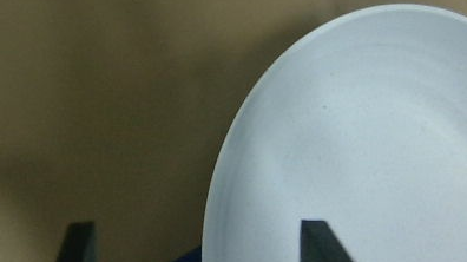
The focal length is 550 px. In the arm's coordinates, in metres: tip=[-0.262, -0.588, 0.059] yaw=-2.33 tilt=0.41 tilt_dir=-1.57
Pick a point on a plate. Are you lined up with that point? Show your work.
Plate: pixel (382, 130)
Spot straight below the gripper: (142, 223)
Offset right in the picture ≈ 0.116 m
Offset up in the picture ≈ 0.035 m
Picture right, in the arm's axes = (cos(yaw), sin(yaw)) = (cos(-2.33), sin(-2.33)) = (-0.688, -0.725)
Picture up, in the arm's axes = (-sin(yaw), cos(yaw)) = (0.725, -0.688)
Move = offset right × picture right + offset up × picture up = 0.116 × (-0.688, -0.725) + 0.035 × (0.725, -0.688) = (-0.054, -0.108) m
Goal = tip + move = (-0.262, -0.588) + (-0.054, -0.108) = (-0.316, -0.696) m
Distance to move = √((-0.054)² + (-0.108)²) = 0.121 m
Lined up (within 0.02 m)? 0.121 ≥ 0.02, so no
